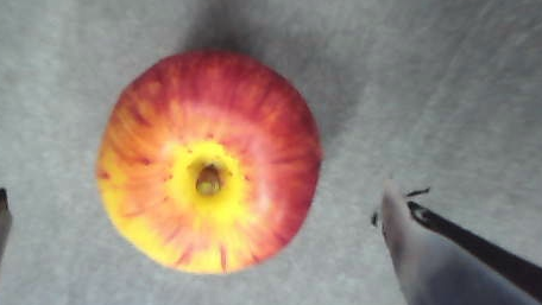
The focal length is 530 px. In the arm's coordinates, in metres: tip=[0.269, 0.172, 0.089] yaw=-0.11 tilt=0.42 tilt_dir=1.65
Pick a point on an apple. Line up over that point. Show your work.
Apple: at (209, 161)
Going straight down, the gripper lands at: (207, 193)
Gap right in the image ~ 0.001 m
Gap up in the image ~ 0.009 m
Image right, in the arm's axes = (cos(yaw), sin(yaw)) = (cos(-0.11), sin(-0.11)) = (0.994, -0.110)
Image up, in the arm's axes = (-sin(yaw), cos(yaw)) = (0.110, 0.994)
Move = gap right * image right + gap up * image up = 0.001 * (0.994, -0.110) + 0.009 * (0.110, 0.994) = (0.002, 0.009) m
Target = tip + move = (0.269, 0.172) + (0.002, 0.009) = (0.271, 0.181) m
Length of the move = sqrt(0.002**2 + 0.009**2) = 0.009 m
Lined up to begin with (within 0.02 m)? 0.009 < 0.02, so yes
